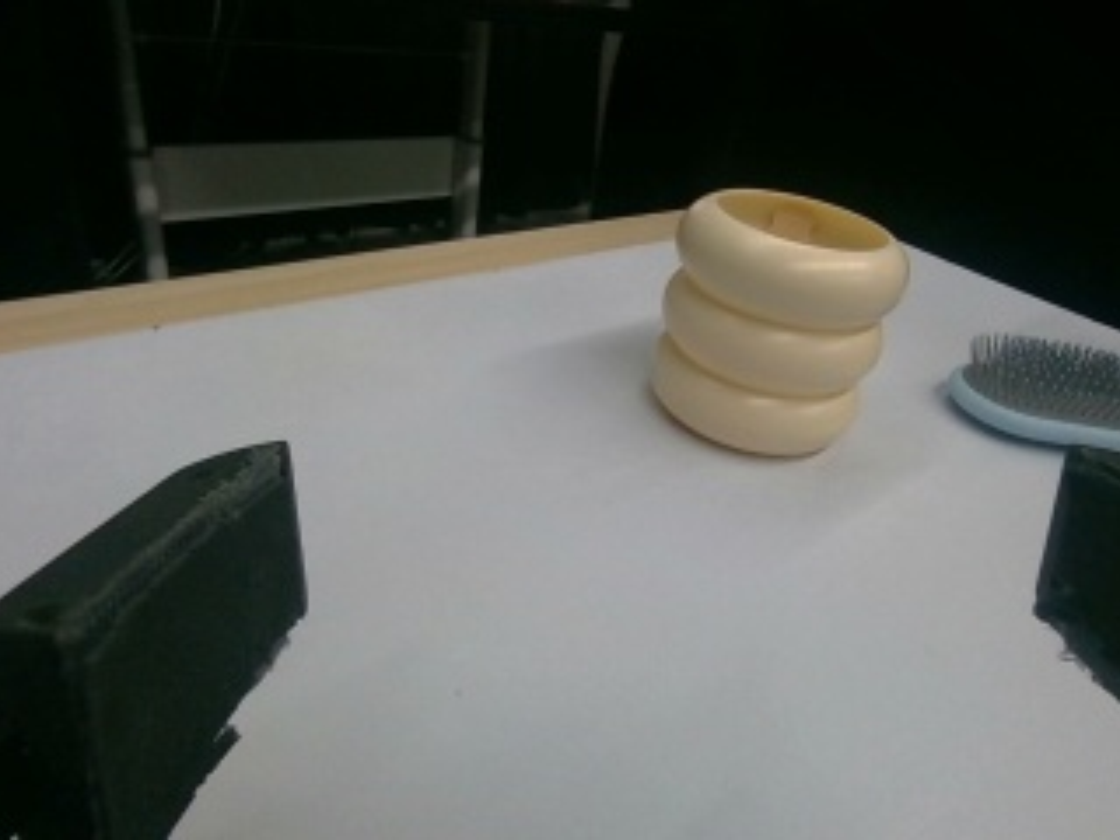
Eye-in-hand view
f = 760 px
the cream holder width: 4 inches.
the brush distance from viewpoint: 17 inches.
